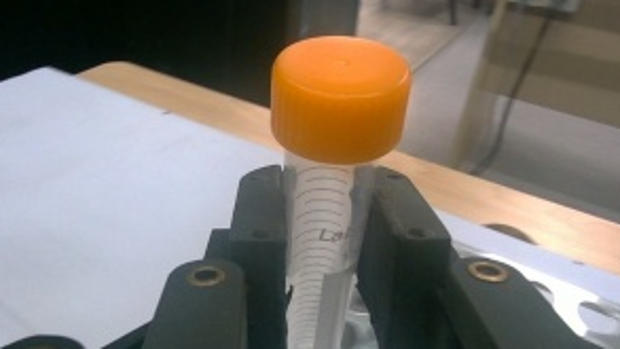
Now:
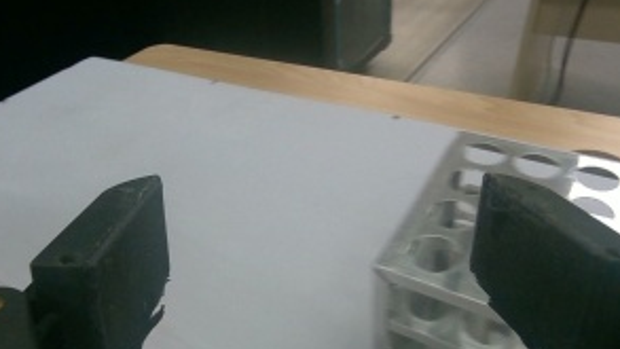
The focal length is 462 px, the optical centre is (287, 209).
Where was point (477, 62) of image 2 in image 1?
[428, 106]
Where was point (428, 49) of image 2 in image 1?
hidden
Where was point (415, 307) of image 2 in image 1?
out of view
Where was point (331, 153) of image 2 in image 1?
hidden
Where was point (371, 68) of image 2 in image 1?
hidden
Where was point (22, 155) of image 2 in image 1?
out of view
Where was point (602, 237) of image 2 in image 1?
on the gripper
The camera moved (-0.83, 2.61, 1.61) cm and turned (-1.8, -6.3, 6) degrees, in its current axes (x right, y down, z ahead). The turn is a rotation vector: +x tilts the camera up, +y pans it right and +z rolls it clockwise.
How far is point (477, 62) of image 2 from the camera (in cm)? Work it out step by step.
In image 1: (428, 106)
Lens distortion: small
Without the rotation = (428, 106) rotated by (1.8, 6.3, -6) degrees = (474, 69)
Shift in y = 69 - 62 = 7 px, too small to triangulate
Depth ~ 199.2 cm
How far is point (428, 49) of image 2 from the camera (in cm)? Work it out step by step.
In image 1: hidden, so can't triangulate
Depth ~ 213.6 cm
